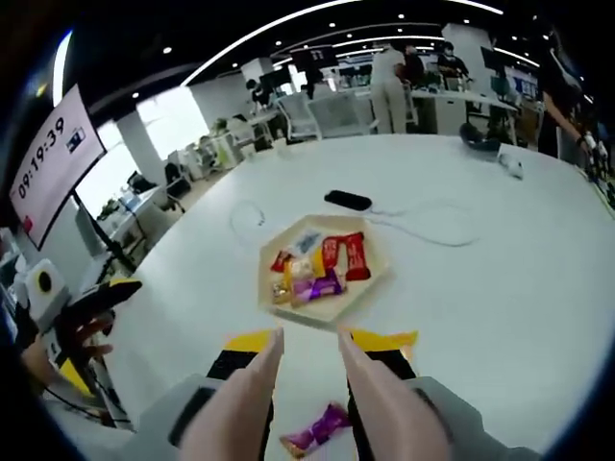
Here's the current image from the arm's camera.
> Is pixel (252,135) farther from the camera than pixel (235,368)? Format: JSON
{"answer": true}
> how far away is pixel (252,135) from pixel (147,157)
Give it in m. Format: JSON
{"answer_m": 2.77}
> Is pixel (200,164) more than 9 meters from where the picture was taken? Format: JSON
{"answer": false}
